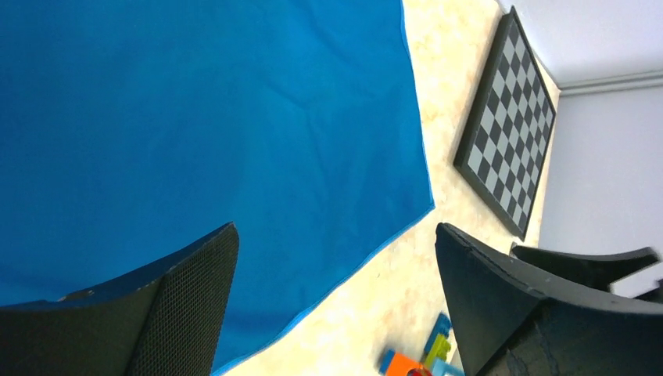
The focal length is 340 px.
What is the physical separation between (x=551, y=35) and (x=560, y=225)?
0.453 meters

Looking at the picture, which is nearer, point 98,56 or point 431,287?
point 98,56

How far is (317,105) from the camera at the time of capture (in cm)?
33.3

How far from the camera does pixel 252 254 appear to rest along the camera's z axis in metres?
0.297

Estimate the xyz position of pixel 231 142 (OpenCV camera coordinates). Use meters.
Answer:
(-0.086, -0.038, 0.277)

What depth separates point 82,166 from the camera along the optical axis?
0.211 m

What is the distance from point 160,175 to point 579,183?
933mm

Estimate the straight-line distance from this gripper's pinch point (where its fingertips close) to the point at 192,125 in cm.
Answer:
16.6

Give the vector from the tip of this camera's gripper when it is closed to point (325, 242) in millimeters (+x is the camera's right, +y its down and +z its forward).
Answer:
(-12, 37, 204)

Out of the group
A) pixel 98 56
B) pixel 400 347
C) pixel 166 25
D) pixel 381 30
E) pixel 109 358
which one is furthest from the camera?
pixel 400 347

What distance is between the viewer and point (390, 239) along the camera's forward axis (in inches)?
16.68

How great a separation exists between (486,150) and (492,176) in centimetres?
5.1

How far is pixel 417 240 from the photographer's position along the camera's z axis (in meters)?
0.467

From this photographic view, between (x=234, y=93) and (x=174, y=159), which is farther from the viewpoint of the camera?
(x=234, y=93)

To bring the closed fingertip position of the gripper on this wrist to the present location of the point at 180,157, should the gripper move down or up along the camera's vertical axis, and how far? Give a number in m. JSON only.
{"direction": "up", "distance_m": 0.042}

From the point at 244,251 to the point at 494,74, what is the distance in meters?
0.484

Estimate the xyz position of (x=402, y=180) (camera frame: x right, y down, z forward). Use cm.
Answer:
(8.3, -1.0, 43.2)

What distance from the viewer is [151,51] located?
0.762 ft

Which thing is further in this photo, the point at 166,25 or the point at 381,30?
the point at 381,30

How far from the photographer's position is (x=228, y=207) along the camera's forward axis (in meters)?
0.279

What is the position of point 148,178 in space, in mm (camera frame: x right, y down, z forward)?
(-133, -7, 238)

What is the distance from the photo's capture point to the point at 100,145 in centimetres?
21.7

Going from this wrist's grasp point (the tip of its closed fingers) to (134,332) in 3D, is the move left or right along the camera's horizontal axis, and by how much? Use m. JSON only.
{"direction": "left", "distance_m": 0.045}

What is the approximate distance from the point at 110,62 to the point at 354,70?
0.225 m

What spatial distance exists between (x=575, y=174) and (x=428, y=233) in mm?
593

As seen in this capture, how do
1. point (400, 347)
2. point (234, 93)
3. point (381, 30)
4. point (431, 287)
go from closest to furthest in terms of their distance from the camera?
point (234, 93) → point (381, 30) → point (400, 347) → point (431, 287)

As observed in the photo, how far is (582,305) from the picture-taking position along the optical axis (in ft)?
0.206
